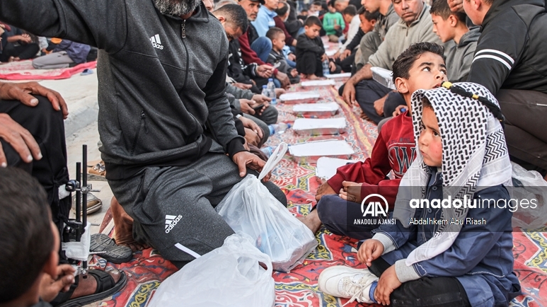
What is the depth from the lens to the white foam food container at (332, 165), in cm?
337.7
